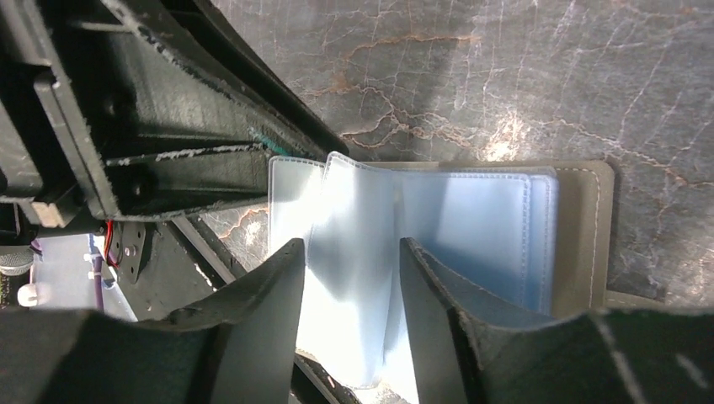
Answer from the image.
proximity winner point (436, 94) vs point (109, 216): Point (109, 216)
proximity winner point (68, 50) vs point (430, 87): Point (68, 50)
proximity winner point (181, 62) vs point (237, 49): Point (181, 62)
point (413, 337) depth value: 11.6 centimeters
